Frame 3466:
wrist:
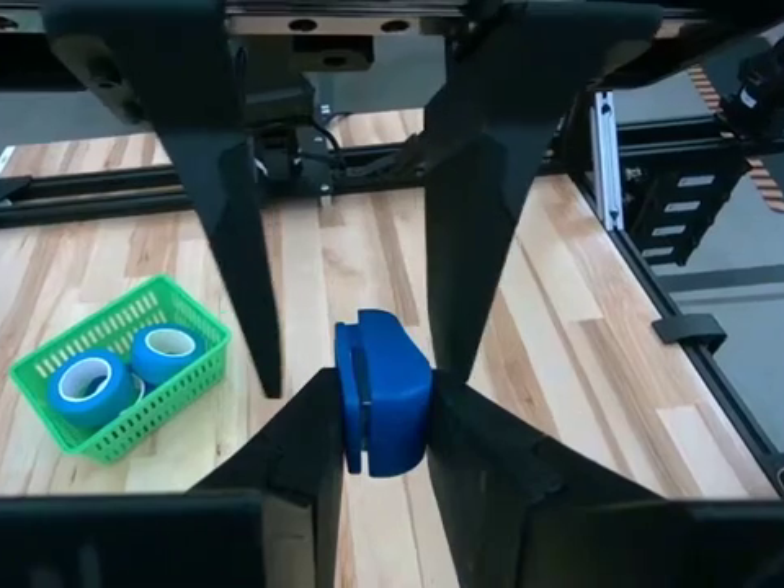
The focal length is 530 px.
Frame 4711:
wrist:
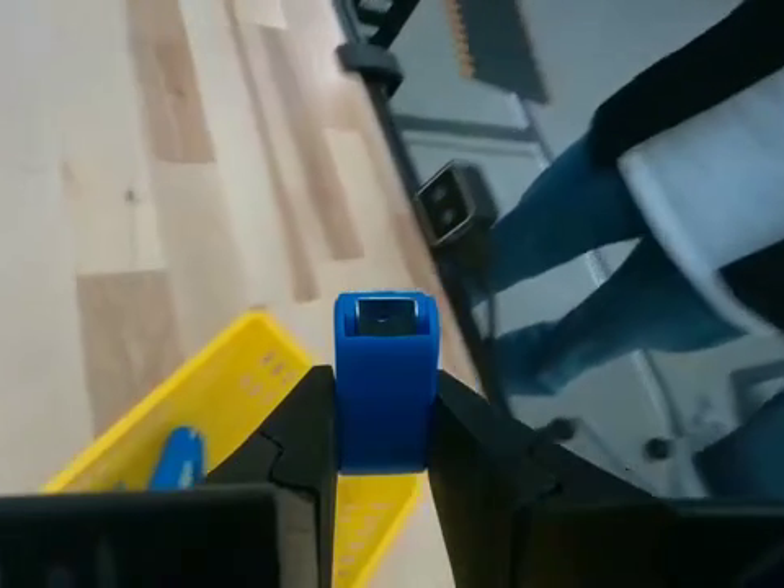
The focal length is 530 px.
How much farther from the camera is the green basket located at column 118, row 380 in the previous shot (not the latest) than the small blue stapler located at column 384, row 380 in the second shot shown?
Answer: 33.7 centimetres
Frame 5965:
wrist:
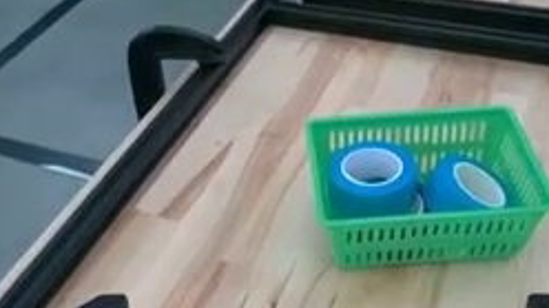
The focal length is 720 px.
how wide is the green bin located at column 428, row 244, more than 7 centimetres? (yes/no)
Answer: Yes
